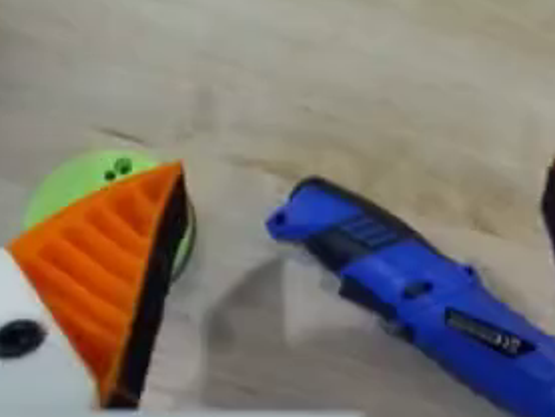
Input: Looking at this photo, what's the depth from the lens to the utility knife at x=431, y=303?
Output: approx. 36.3 centimeters
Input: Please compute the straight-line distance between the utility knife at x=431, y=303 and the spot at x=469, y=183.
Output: approx. 11.7 centimeters
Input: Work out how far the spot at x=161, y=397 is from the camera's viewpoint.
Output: approx. 42.0 centimeters
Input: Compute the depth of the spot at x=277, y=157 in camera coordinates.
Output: approx. 45.1 centimeters
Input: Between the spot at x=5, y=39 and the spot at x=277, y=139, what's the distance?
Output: approx. 17.9 centimeters
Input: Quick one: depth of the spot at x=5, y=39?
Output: approx. 46.2 centimeters
